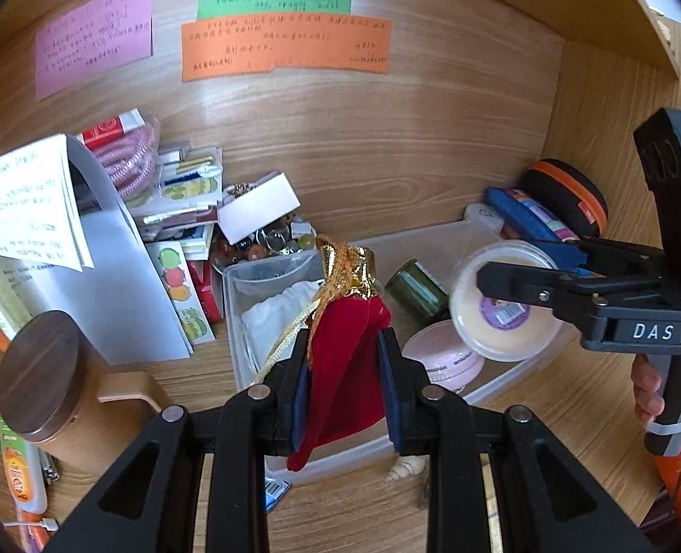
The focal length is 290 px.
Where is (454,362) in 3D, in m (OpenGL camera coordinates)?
(0.076, -0.058, -0.178)

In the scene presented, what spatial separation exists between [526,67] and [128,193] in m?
0.499

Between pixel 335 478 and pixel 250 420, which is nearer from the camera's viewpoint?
pixel 250 420

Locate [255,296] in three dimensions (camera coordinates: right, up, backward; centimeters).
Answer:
(-7.3, -1.7, -24.2)

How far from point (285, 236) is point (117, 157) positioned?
17.0 centimetres

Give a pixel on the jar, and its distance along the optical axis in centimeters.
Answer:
(504, 309), 14.3 centimeters

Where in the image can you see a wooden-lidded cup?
(46, 375)

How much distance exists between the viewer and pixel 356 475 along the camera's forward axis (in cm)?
17.1

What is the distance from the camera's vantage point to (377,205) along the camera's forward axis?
36.1cm

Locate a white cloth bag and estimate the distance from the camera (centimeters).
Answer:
(277, 313), 20.3 centimeters

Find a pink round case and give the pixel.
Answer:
(443, 361)

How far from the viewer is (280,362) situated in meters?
0.097

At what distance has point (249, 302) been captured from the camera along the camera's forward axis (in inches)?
9.14

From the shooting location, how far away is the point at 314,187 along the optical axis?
1.043 ft

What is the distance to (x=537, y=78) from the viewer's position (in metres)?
0.284

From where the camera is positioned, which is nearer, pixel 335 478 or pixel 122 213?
pixel 122 213

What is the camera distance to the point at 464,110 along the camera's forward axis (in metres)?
0.305

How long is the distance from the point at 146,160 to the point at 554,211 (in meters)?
0.480

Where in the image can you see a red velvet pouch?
(346, 356)

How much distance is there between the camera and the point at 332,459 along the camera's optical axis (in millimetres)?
119

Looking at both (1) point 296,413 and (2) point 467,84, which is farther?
(2) point 467,84

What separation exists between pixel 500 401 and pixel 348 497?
0.495 ft

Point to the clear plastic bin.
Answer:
[513, 375]
